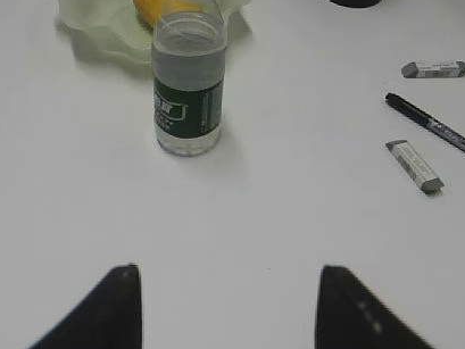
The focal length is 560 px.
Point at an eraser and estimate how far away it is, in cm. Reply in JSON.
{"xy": [414, 165], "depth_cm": 47.7}
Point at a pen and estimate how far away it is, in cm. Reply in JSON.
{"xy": [396, 102], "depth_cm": 53.7}
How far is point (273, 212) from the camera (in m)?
0.446
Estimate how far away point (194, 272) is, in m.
0.405
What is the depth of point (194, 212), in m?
0.443
